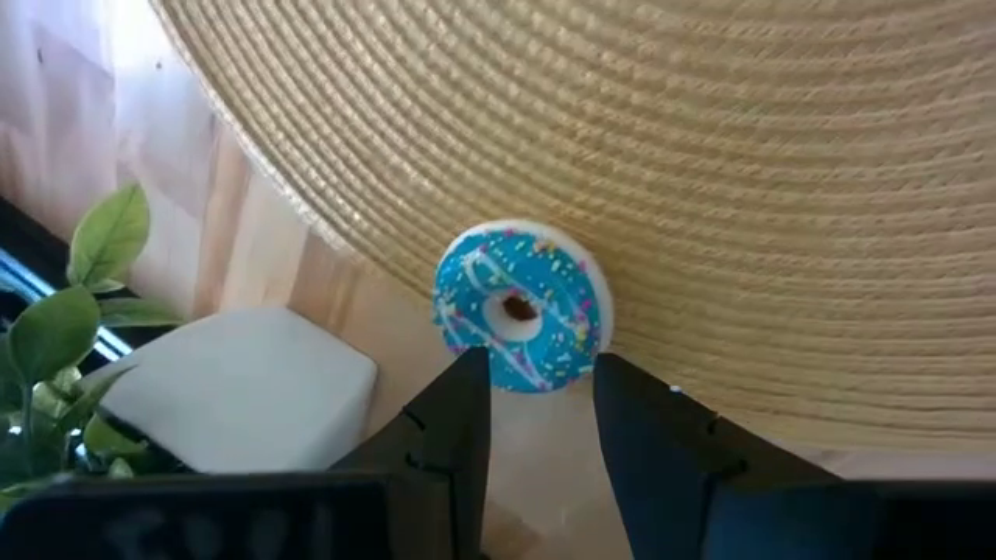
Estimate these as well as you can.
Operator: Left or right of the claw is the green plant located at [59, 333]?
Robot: left
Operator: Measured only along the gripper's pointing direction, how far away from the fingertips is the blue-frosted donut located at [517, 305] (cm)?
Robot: 2.4cm
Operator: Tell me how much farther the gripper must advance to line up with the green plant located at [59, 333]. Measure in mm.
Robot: 14mm
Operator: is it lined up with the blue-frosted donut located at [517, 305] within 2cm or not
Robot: yes
